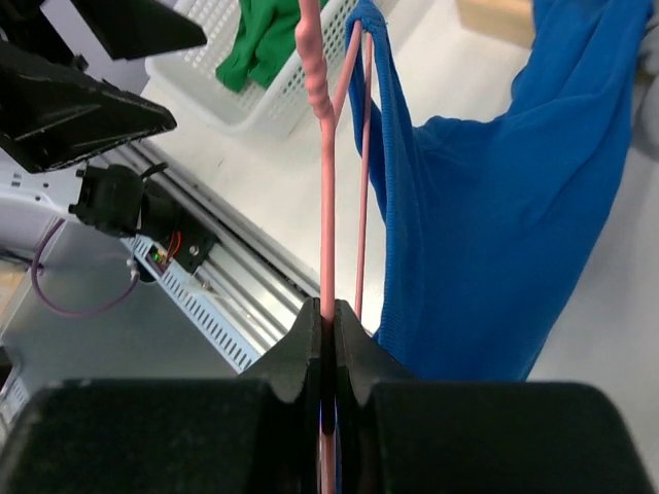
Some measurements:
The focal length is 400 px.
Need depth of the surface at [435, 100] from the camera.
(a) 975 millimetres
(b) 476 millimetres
b
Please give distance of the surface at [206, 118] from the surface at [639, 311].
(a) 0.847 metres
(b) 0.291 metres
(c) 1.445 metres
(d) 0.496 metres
d
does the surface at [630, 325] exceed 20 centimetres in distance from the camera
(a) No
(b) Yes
b
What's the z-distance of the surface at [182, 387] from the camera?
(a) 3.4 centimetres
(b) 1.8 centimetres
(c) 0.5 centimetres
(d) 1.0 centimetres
a
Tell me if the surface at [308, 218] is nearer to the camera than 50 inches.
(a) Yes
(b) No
a
